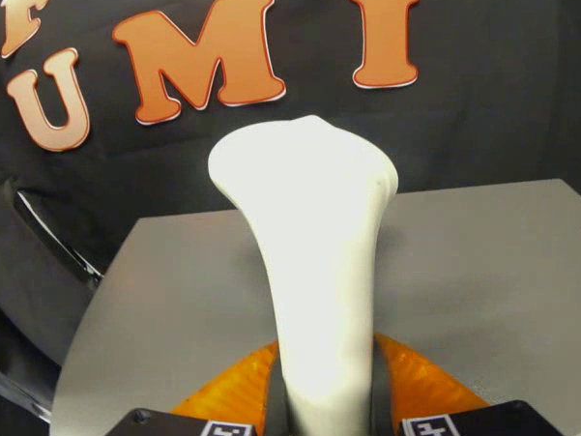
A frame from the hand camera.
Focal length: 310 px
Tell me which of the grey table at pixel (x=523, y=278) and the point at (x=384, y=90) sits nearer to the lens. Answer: the grey table at pixel (x=523, y=278)
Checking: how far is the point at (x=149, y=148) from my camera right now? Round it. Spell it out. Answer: sixty-six centimetres
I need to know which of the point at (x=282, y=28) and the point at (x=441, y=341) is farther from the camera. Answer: the point at (x=282, y=28)
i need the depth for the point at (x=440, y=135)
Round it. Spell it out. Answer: seventy-three centimetres
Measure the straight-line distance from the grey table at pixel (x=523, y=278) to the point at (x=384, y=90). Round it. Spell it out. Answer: sixty-two centimetres
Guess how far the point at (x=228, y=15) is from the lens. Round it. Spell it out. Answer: forty-nine centimetres
